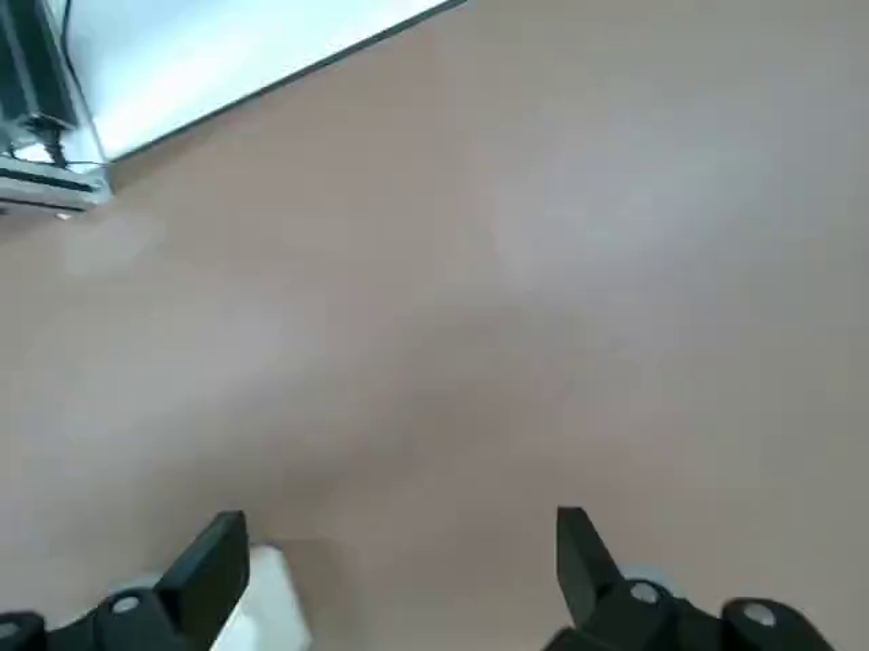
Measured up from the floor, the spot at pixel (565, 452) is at 0.0cm.
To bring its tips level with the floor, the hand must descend 41.3cm.
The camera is 55.8cm above the floor.
